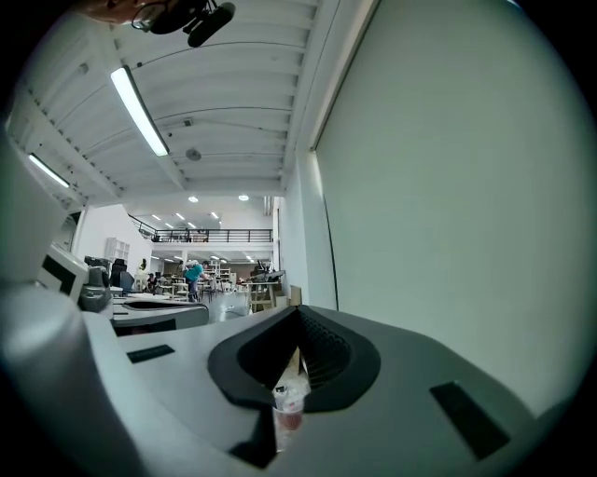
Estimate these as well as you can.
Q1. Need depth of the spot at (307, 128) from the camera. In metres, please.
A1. approximately 1.33 metres

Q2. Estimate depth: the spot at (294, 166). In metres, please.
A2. approximately 1.78 metres

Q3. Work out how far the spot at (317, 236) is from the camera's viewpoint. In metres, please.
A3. approximately 1.27 metres

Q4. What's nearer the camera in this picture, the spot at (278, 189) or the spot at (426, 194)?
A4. the spot at (426, 194)

